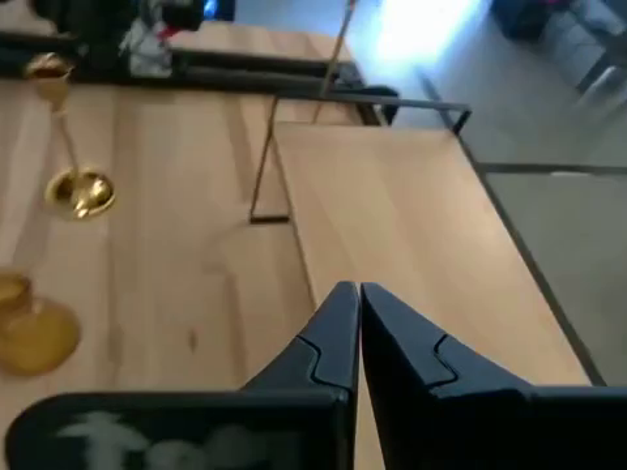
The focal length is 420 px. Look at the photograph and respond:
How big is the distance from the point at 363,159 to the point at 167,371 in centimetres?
25.9

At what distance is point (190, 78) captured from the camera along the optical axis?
0.597m

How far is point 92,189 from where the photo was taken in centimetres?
46.1

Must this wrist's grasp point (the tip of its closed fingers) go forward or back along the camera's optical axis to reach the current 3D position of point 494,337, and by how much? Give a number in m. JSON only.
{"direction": "forward", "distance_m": 0.199}

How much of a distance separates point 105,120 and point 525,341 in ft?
1.723

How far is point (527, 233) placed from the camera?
186.5cm

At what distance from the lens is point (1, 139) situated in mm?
483

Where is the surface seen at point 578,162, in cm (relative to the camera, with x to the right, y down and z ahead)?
(147.6, -40.5, 229.8)

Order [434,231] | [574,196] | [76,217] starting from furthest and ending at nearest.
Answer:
1. [574,196]
2. [76,217]
3. [434,231]

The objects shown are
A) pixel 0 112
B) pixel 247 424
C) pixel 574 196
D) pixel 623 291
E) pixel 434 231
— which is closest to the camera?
pixel 247 424

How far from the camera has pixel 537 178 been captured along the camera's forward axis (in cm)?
212.7

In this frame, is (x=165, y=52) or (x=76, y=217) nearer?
(x=76, y=217)

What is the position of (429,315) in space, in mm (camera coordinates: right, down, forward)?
(84, 58, 306)

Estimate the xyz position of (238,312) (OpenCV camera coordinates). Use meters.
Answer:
(-0.075, 0.078, 0.429)

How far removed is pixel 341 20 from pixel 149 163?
246.5 centimetres

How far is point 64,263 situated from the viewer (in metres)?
0.416

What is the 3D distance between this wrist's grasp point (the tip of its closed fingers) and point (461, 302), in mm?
235

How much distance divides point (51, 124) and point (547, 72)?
319.8 cm

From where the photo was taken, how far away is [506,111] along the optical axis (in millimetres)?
2434

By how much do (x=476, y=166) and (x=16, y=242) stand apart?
6.556 feet

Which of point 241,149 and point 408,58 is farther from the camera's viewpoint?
point 408,58

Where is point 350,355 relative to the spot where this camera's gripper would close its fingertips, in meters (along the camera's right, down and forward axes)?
(-0.008, 0.002, -0.041)

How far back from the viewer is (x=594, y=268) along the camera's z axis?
6.033 feet

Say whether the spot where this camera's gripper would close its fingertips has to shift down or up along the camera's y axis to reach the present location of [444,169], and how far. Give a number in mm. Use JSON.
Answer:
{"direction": "up", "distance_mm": 82}

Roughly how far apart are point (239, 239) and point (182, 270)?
2.87 inches

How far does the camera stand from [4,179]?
1.488 ft

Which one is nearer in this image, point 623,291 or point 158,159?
point 158,159
